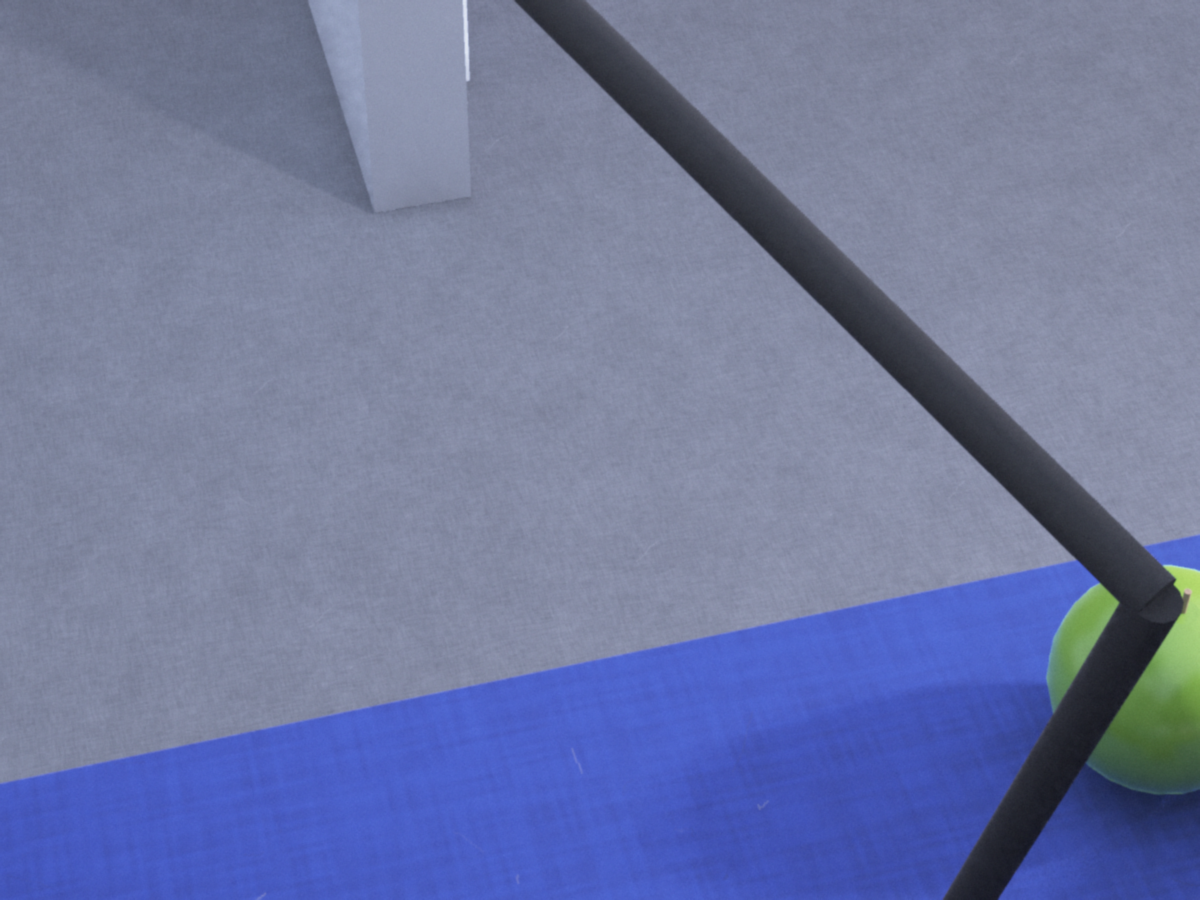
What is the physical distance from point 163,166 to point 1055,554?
991mm

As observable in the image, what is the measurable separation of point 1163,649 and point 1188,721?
0.081 feet

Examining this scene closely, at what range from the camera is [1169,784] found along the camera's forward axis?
0.82 metres

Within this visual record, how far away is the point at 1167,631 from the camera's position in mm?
513

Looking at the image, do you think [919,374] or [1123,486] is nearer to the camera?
[919,374]

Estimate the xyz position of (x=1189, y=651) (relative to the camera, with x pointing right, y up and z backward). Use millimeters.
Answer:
(193, -66, -803)

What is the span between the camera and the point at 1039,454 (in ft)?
1.71

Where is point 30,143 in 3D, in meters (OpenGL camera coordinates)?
(-0.586, 0.315, -2.526)

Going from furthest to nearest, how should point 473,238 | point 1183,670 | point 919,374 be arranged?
point 473,238
point 1183,670
point 919,374

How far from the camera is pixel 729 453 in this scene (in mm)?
2229

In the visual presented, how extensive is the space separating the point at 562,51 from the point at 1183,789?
1909 mm

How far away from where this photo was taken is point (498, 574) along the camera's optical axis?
2.13 meters

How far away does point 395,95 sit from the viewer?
2351 millimetres

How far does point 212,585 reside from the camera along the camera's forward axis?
2.12 m

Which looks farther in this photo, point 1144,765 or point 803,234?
point 1144,765

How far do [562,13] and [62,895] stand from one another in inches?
15.50

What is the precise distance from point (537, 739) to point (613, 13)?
1912 mm

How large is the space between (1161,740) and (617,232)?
5.479 ft

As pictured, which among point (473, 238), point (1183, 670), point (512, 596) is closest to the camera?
point (1183, 670)

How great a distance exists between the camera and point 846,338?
2.33 m

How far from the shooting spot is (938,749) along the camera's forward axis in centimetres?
86.2

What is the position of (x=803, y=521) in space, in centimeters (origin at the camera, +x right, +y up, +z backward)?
(18.0, -6.3, -217.3)
